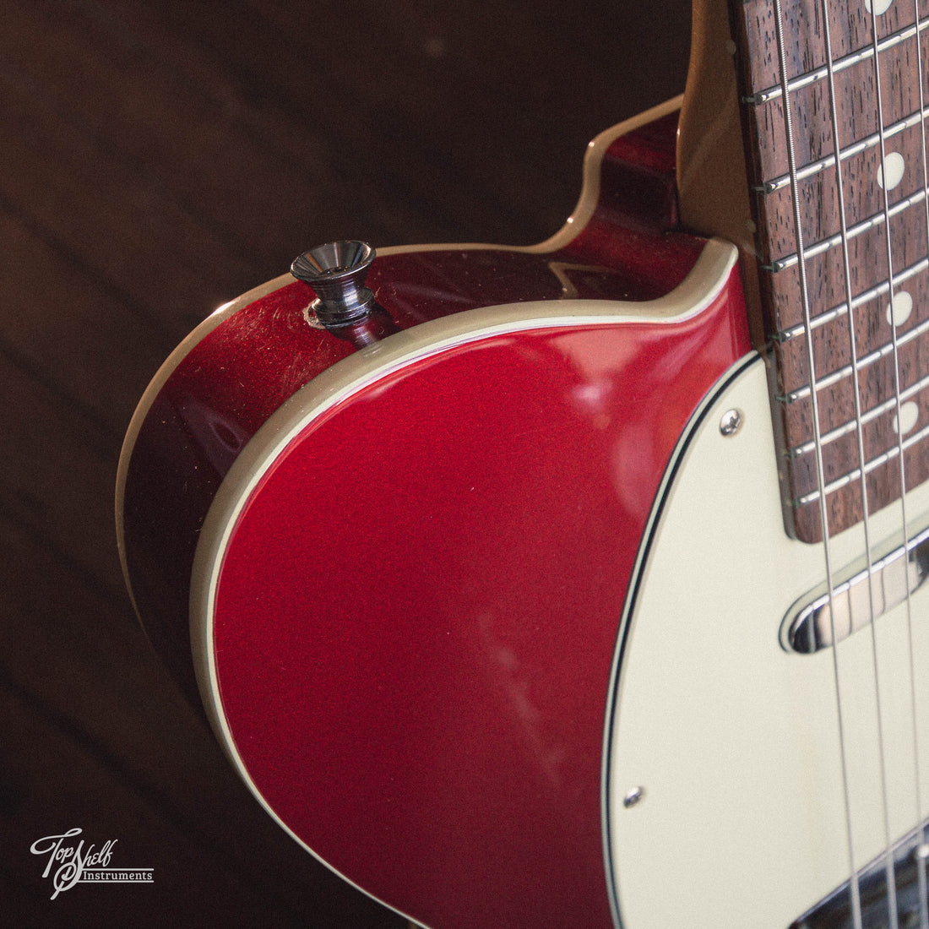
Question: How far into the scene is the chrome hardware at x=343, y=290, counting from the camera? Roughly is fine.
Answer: roughly 243 millimetres

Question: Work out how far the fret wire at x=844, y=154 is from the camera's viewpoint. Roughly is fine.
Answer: roughly 255 millimetres

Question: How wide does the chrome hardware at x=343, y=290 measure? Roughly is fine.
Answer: roughly 15 millimetres

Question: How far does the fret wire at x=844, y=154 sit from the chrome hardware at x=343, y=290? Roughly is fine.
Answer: roughly 92 millimetres

